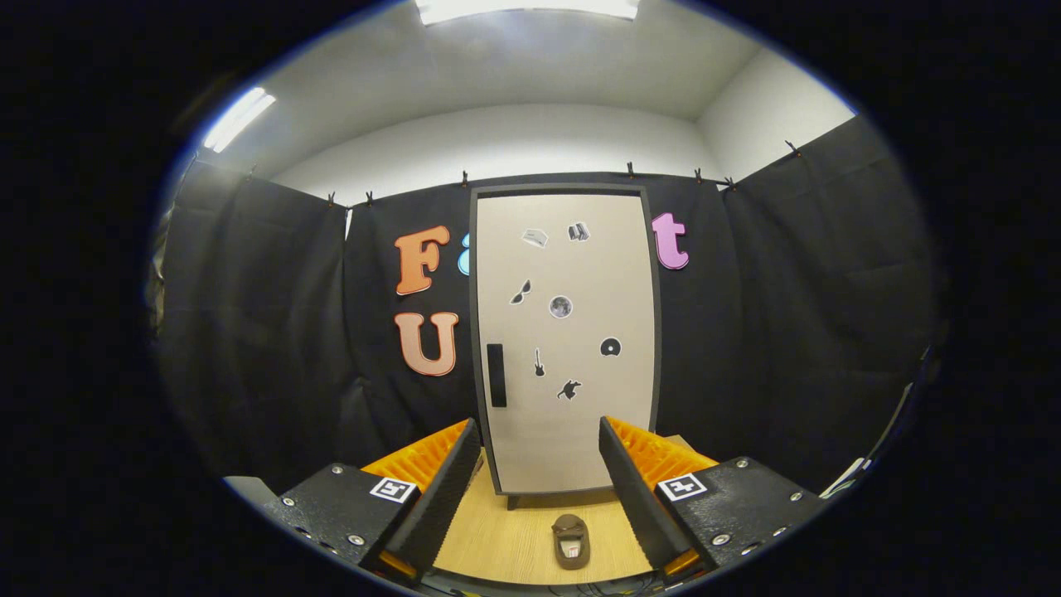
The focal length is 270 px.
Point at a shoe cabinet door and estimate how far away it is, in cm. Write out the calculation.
Location: (565, 340)
Endpoints: (471, 341), (661, 332)
Apparent size = √((661 - 471)² + (341 - 332)²) = 190 px
Actual size ≈ 36.9 cm
Distance from the camera = focal length · actual size / apparent size = 270 · 36.9 / 190 = 52.4 cm
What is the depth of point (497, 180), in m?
1.072
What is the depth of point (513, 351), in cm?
50.2
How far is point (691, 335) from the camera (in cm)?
97.5
